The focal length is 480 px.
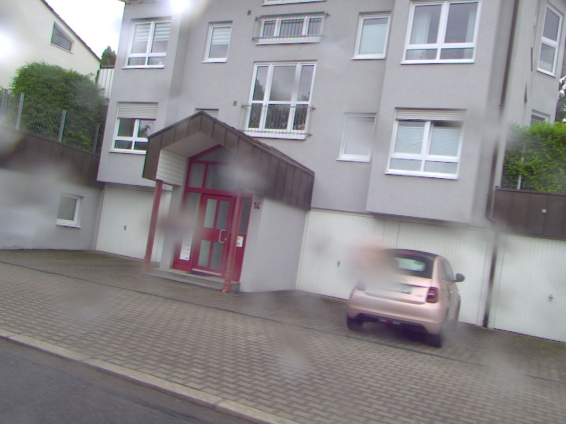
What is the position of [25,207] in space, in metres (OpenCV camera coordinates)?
(-7.61, -0.08, 15.13)

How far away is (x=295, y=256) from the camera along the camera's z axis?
13.7 metres

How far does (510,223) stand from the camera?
1104cm

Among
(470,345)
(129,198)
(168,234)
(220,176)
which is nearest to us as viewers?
(470,345)

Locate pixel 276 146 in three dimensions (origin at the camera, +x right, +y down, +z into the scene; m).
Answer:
(-0.16, -1.87, 14.60)

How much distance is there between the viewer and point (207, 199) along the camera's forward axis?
509 inches

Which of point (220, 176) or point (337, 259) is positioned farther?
point (220, 176)

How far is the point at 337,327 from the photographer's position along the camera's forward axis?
821 centimetres

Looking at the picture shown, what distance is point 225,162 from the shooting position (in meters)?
13.8

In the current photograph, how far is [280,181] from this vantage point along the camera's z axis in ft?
40.2

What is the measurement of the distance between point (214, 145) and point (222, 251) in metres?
2.65

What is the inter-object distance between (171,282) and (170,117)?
6474mm

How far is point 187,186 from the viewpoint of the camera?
13.1 m

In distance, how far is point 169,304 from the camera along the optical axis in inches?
353

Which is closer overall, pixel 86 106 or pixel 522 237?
pixel 522 237

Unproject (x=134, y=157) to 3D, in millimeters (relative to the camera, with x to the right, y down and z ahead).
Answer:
(-4864, -1719, 16587)

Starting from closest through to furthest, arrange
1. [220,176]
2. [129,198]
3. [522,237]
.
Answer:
[522,237], [220,176], [129,198]

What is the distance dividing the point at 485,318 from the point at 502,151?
395 cm

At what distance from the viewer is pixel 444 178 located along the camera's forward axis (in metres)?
11.6

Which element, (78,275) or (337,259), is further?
(337,259)

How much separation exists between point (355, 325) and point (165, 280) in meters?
5.62

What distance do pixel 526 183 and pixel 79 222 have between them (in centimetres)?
1413

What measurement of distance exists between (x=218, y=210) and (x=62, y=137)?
7.37m
